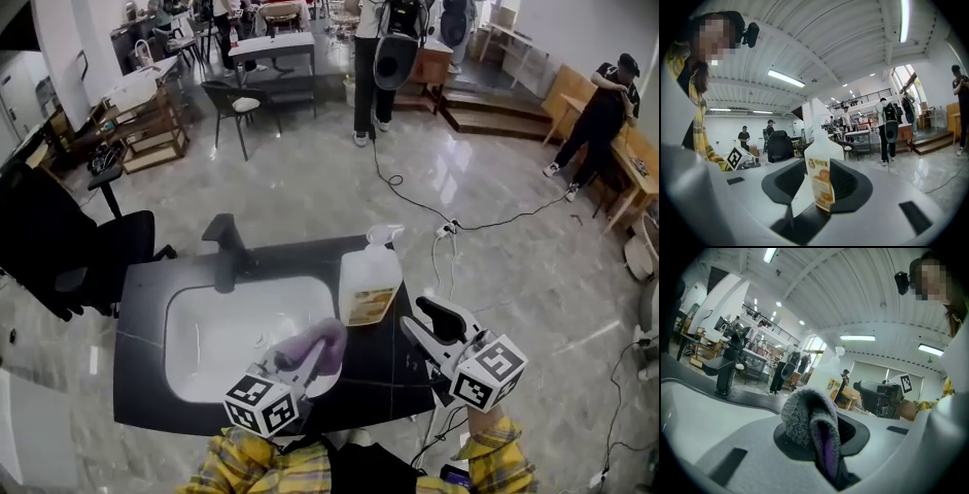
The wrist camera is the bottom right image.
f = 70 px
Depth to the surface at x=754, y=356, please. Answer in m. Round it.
Relative to the camera, the surface at x=754, y=356 sits at a depth of 1.61 meters.
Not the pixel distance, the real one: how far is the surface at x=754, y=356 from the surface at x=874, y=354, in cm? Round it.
The distance of the surface at x=754, y=356 from the surface at x=874, y=354 is about 479 centimeters.
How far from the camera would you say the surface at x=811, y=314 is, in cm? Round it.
The surface at x=811, y=314 appears at a camera distance of 239 centimeters.
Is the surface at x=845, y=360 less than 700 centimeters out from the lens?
Yes.
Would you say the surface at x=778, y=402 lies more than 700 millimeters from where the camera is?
No.
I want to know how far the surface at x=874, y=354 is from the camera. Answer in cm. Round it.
Looking through the camera, the surface at x=874, y=354 is about 306 centimeters away.
